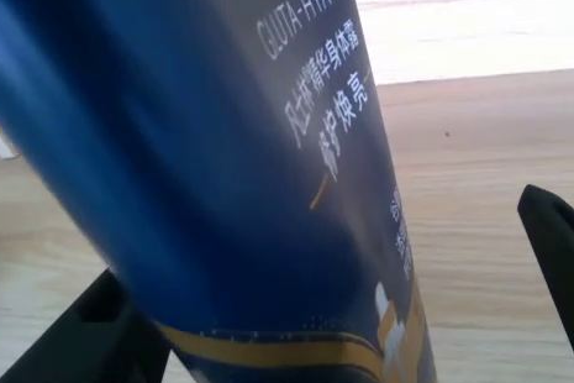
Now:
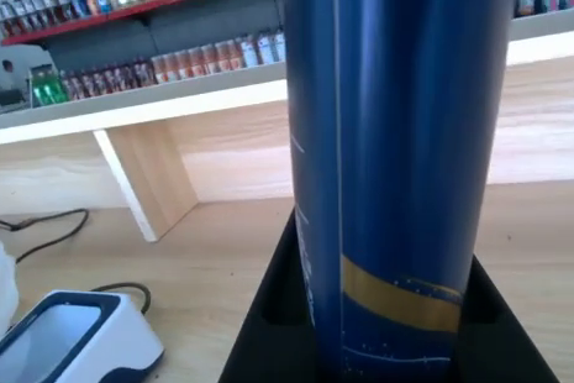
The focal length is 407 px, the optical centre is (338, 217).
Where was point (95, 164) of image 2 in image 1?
out of view
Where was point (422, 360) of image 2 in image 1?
on the gripper
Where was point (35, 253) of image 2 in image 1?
out of view
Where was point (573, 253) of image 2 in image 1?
[520, 150]
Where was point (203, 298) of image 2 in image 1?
[50, 220]
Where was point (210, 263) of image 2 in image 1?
hidden
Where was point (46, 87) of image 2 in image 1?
out of view
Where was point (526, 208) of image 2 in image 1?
[467, 103]
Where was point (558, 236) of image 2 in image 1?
[504, 131]
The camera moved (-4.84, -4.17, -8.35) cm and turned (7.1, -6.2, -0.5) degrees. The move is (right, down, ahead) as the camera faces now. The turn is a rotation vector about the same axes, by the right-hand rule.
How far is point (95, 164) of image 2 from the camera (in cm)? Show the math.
Match in image 1: out of view, so can't triangulate
Depth by eye ~ 61.1 cm
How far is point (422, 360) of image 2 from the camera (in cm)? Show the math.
Match in image 1: it moves with the camera, so can't triangulate
Depth by eye ~ 6.9 cm
